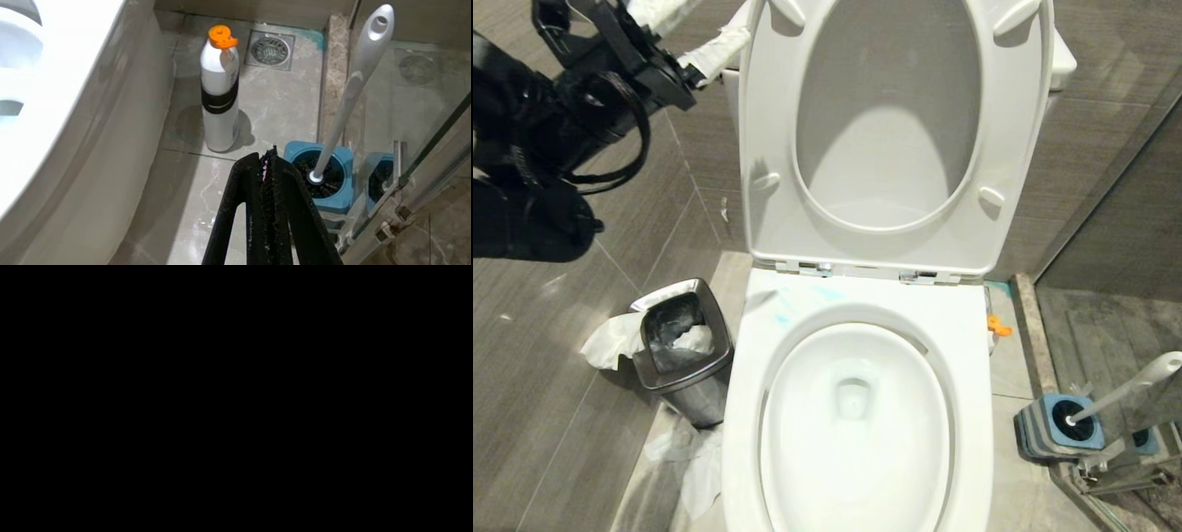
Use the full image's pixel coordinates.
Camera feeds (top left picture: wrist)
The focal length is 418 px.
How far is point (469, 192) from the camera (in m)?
0.735
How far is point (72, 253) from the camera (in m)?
0.622
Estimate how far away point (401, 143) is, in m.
0.404
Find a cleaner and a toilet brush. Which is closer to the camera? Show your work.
Cleaner: pixel (219, 93), depth ≈ 63.6 cm
Toilet brush: pixel (356, 76), depth ≈ 39.5 cm
Compare the depths: 39.5 < 63.6
Answer: toilet brush
